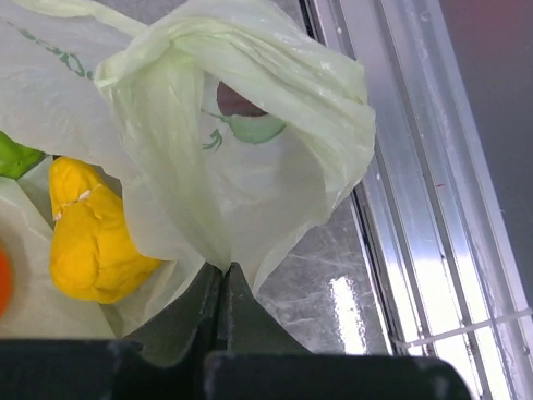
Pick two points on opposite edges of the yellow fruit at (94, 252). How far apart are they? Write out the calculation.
Physical size: about 8.3 cm
Edges: (49, 181), (123, 297)
Apparent size = sqrt((123 - 49)^2 + (297 - 181)^2) = 138 px
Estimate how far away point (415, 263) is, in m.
0.290
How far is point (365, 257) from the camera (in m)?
0.292
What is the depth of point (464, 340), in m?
0.285
